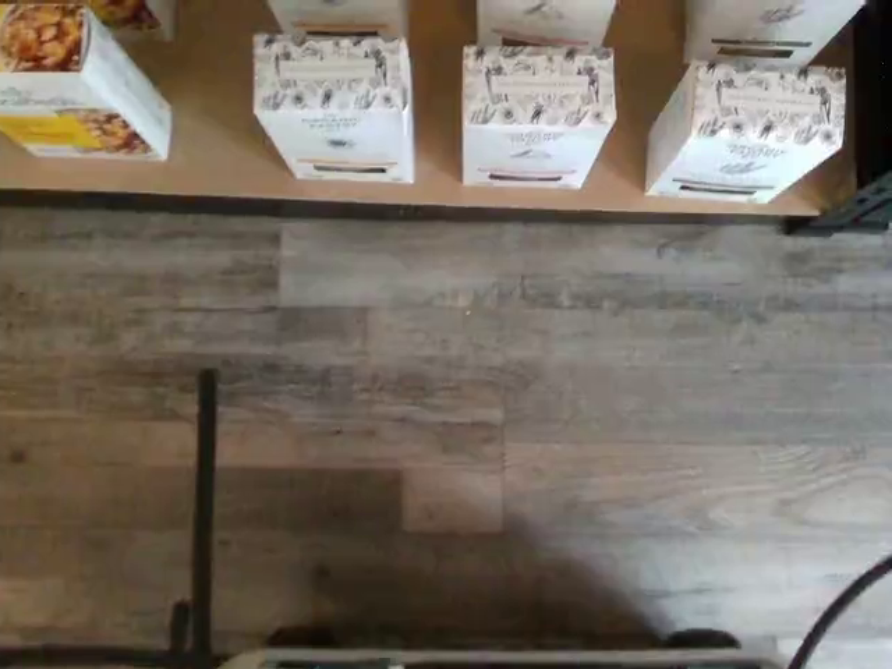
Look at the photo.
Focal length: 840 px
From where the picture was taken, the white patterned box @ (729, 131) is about 26.2 in away.
